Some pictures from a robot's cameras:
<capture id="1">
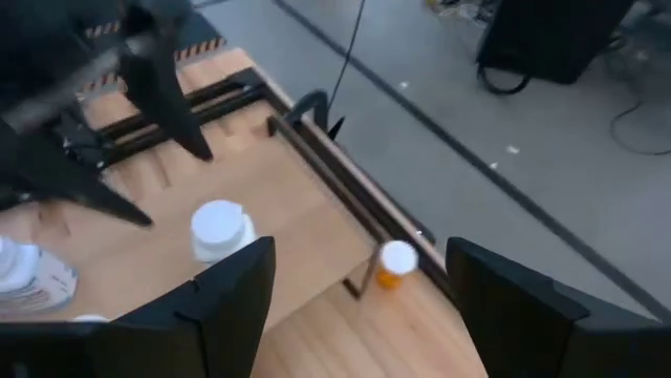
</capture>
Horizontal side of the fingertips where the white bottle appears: left
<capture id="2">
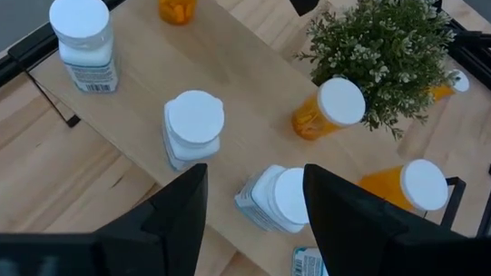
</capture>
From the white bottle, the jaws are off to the right as seen in the photo.
